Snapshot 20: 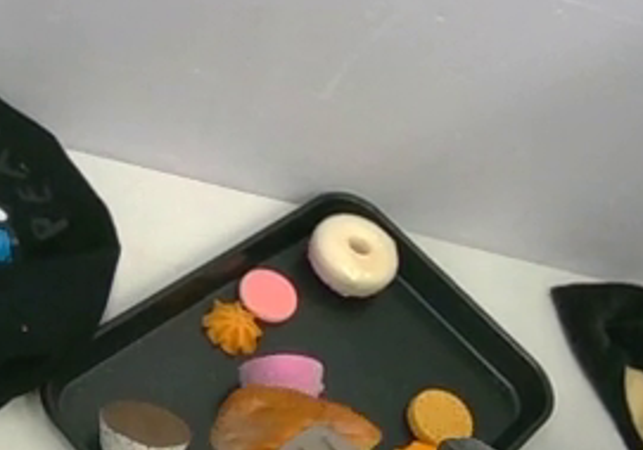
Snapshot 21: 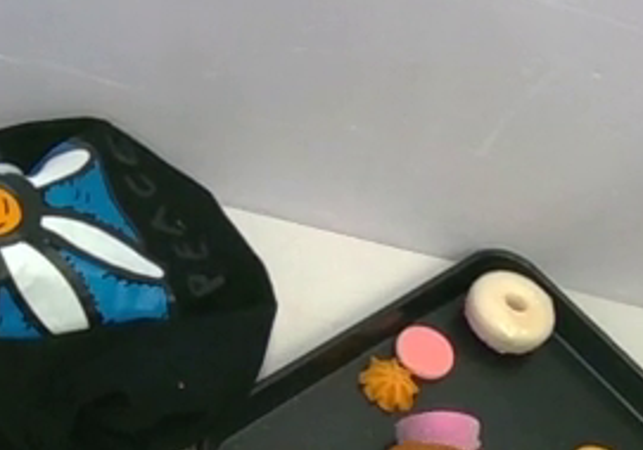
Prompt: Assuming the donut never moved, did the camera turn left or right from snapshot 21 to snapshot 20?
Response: right

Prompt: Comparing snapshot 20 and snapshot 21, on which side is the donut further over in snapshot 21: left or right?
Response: right

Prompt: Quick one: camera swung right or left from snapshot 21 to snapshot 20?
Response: right

